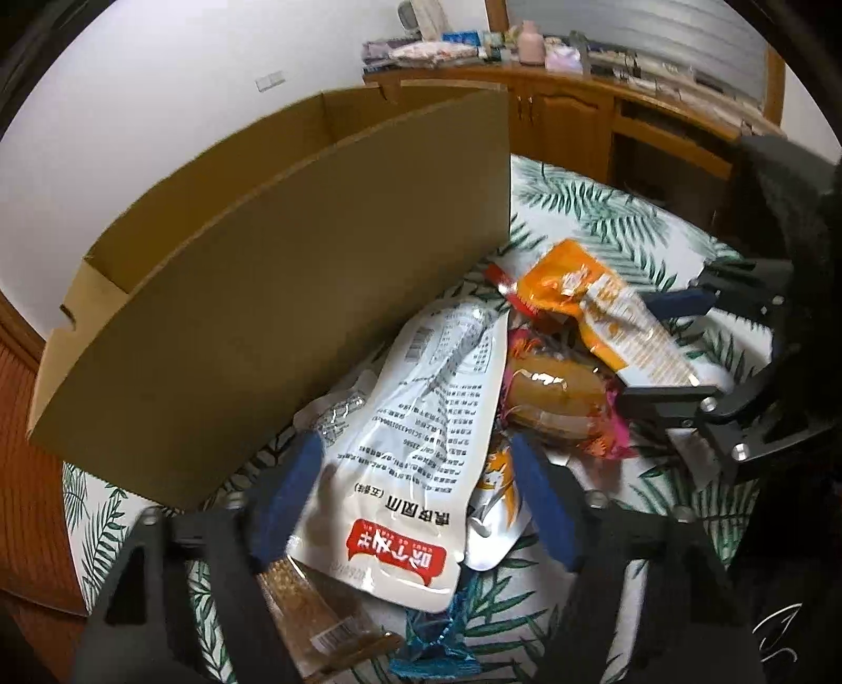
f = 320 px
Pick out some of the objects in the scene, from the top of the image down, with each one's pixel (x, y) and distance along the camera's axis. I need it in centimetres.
- wooden cabinet: [571, 129]; 96.3 cm
- wooden cabinet: [522, 137]; 117.9 cm
- cardboard box: [228, 298]; 11.4 cm
- clear plastic packet: [568, 402]; 13.0 cm
- clear plastic packet: [329, 414]; 17.1 cm
- clear plastic packet: [498, 514]; 12.7 cm
- white snack packet: [384, 515]; 11.6 cm

